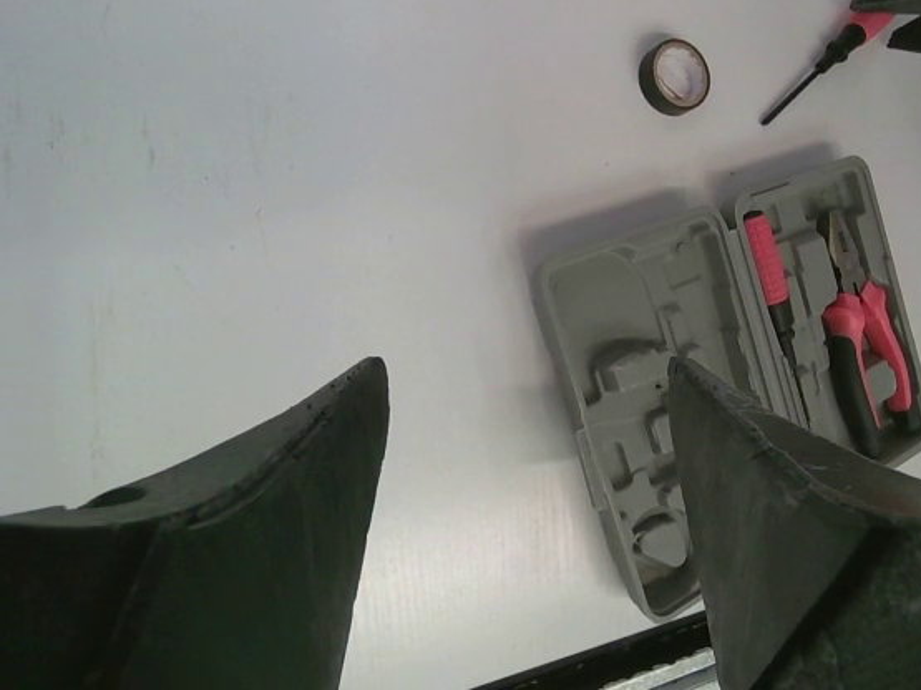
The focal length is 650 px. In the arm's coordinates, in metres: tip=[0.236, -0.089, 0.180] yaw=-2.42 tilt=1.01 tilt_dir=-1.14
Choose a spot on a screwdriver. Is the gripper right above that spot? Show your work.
Screwdriver: at (865, 27)
Going straight down, the gripper lands at: (382, 358)
Error right in the image ≈ 0.318 m
Error up in the image ≈ 0.217 m
Image right, in the arm's axes = (cos(yaw), sin(yaw)) = (cos(-2.42), sin(-2.42)) = (-0.751, -0.661)
Image up, in the arm's axes = (-sin(yaw), cos(yaw)) = (0.661, -0.751)
Move = error right × image right + error up × image up = 0.318 × (-0.751, -0.661) + 0.217 × (0.661, -0.751) = (-0.095, -0.373) m
Goal = tip + move = (0.236, -0.089) + (-0.095, -0.373) = (0.141, -0.462) m
Length of the move = √((-0.095)² + (-0.373)²) = 0.385 m
Lined up (within 0.02 m)? 0.385 ≥ 0.02, so no
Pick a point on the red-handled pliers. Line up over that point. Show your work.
Red-handled pliers: at (857, 315)
Going straight down, the gripper lands at: (382, 358)
Error right in the image ≈ 0.289 m
Error up in the image ≈ 0.021 m
Image right, in the arm's axes = (cos(yaw), sin(yaw)) = (cos(-2.42), sin(-2.42)) = (-0.751, -0.661)
Image up, in the arm's axes = (-sin(yaw), cos(yaw)) = (0.661, -0.751)
Move = error right × image right + error up × image up = 0.289 × (-0.751, -0.661) + 0.021 × (0.661, -0.751) = (-0.203, -0.207) m
Goal = tip + move = (0.236, -0.089) + (-0.203, -0.207) = (0.033, -0.296) m
Length of the move = √((-0.203)² + (-0.207)²) = 0.290 m
Already lined up (within 0.02 m)? 0.290 ≥ 0.02, so no
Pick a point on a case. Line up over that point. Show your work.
Case: at (624, 304)
Going straight down, the gripper lands at: (382, 358)
Error right in the image ≈ 0.131 m
Error up in the image ≈ 0.027 m
Image right, in the arm's axes = (cos(yaw), sin(yaw)) = (cos(-2.42), sin(-2.42)) = (-0.751, -0.661)
Image up, in the arm's axes = (-sin(yaw), cos(yaw)) = (0.661, -0.751)
Move = error right × image right + error up × image up = 0.131 × (-0.751, -0.661) + 0.027 × (0.661, -0.751) = (-0.081, -0.107) m
Goal = tip + move = (0.236, -0.089) + (-0.081, -0.107) = (0.155, -0.196) m
Length of the move = √((-0.081)² + (-0.107)²) = 0.134 m
Already lined up (within 0.02 m)? 0.134 ≥ 0.02, so no
